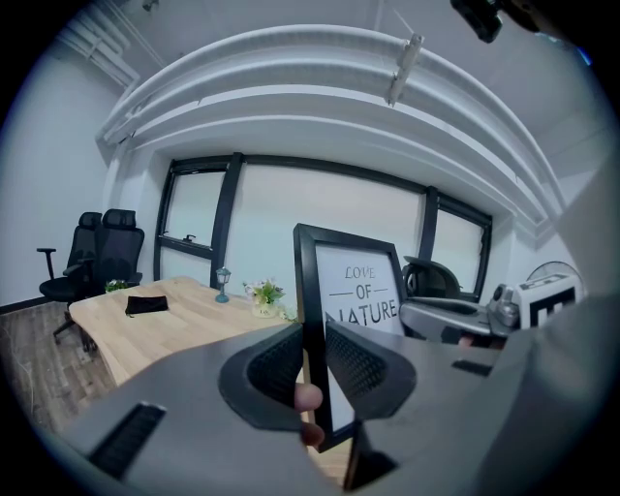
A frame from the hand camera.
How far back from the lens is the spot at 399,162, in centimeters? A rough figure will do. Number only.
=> 81
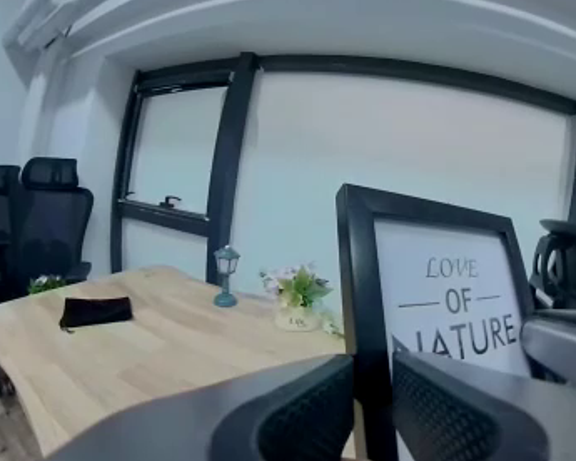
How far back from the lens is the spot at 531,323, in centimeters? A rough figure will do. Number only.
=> 10
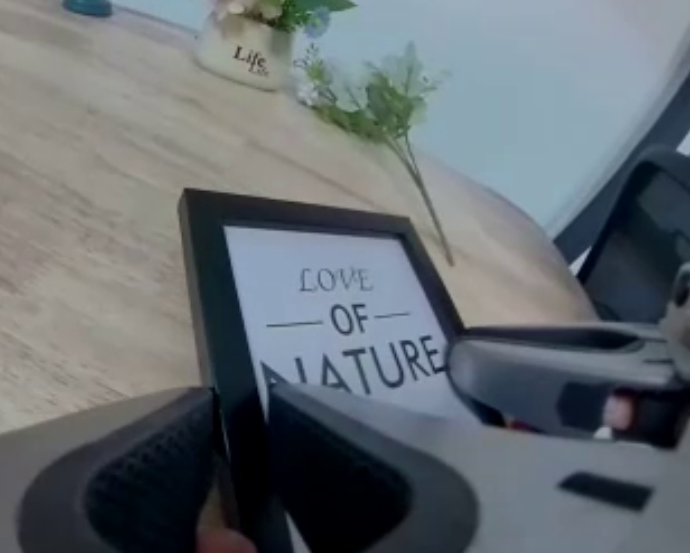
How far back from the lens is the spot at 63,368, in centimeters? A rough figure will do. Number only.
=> 9
